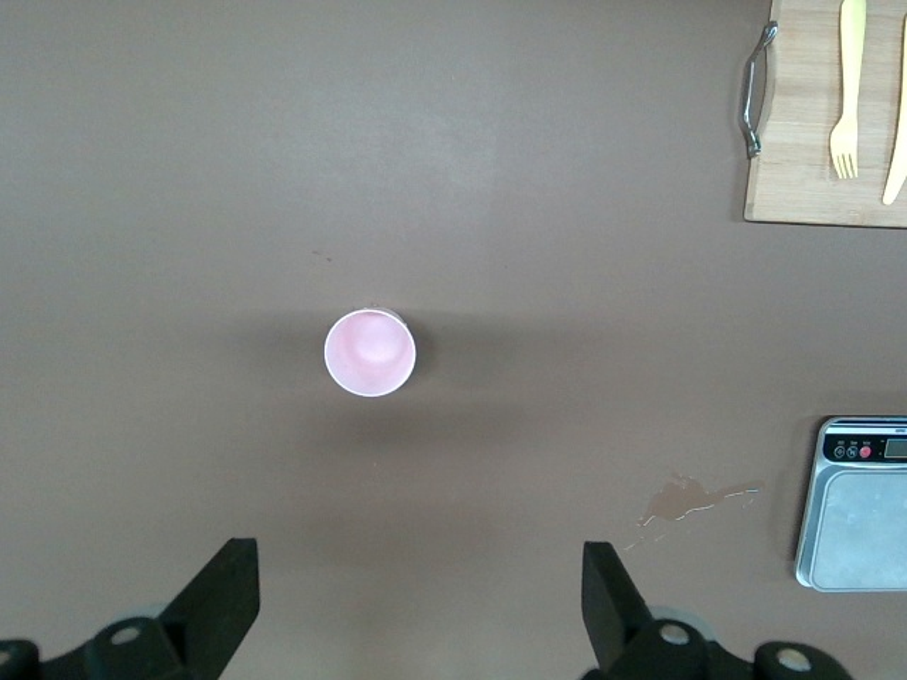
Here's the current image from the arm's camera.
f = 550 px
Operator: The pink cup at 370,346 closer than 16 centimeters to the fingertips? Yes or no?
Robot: No.
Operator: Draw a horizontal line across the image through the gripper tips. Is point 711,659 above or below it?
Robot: Below.
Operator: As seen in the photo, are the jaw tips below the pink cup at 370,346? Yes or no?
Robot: Yes.
